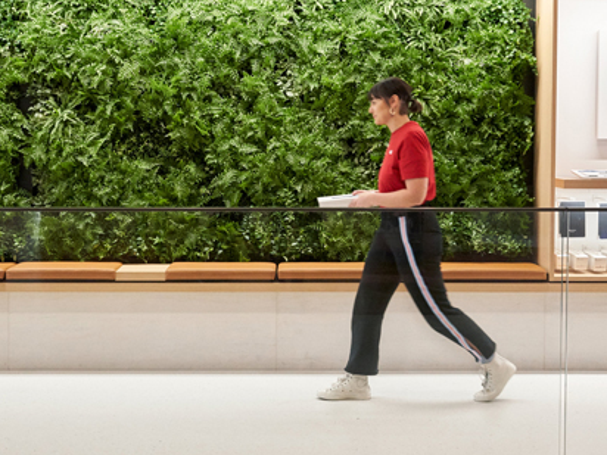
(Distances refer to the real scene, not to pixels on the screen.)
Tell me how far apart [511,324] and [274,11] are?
3159mm

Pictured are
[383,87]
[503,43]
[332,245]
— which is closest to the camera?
[332,245]

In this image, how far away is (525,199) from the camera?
5566 mm

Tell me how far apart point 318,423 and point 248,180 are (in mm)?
2638

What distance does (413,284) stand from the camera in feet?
10.2

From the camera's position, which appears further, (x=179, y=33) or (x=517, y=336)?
(x=179, y=33)

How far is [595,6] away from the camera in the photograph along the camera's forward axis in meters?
5.45

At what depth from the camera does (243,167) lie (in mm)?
5518

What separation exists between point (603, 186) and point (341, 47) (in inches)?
79.1

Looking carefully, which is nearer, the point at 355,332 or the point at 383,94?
the point at 355,332

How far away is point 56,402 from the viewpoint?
3181 mm

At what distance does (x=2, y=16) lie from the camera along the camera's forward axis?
5.58 m

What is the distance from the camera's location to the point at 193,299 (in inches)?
123

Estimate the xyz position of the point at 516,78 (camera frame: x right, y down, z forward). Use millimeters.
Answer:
(1459, -1018, 5432)

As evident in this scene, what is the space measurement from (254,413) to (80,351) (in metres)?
0.71

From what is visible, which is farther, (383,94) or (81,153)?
(81,153)

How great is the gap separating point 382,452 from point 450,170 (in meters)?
2.74

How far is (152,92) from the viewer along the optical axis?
215 inches

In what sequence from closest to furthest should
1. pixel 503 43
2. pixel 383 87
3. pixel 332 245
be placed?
pixel 332 245, pixel 383 87, pixel 503 43

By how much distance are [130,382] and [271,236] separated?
2.56 feet

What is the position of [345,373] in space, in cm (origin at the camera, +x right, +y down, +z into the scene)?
(16, 56, 316)

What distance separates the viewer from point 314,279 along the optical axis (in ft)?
10.2

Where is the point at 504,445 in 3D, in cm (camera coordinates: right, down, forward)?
(76, 82, 312)
